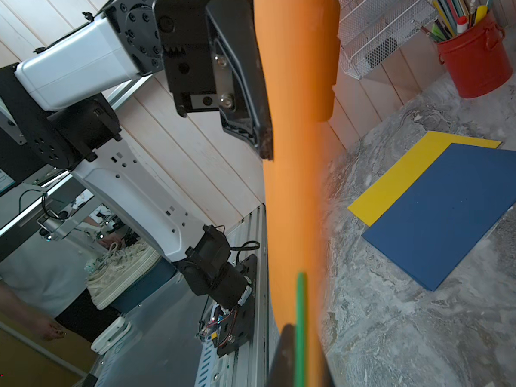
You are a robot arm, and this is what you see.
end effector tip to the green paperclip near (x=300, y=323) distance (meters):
0.019
